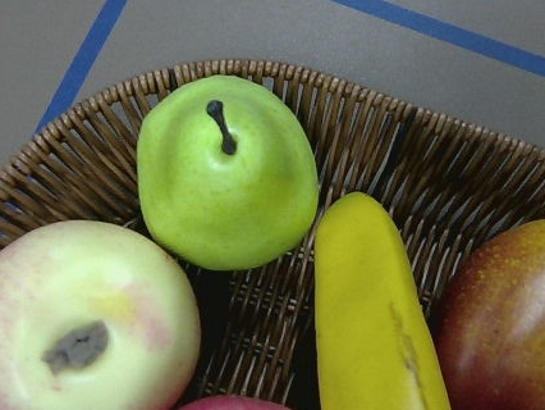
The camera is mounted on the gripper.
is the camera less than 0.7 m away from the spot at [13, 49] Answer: yep
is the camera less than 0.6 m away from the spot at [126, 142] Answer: yep
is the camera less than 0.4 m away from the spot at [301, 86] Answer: yep
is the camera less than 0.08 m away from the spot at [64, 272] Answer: nope
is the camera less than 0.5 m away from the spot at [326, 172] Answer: yep
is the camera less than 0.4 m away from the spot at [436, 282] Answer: yep
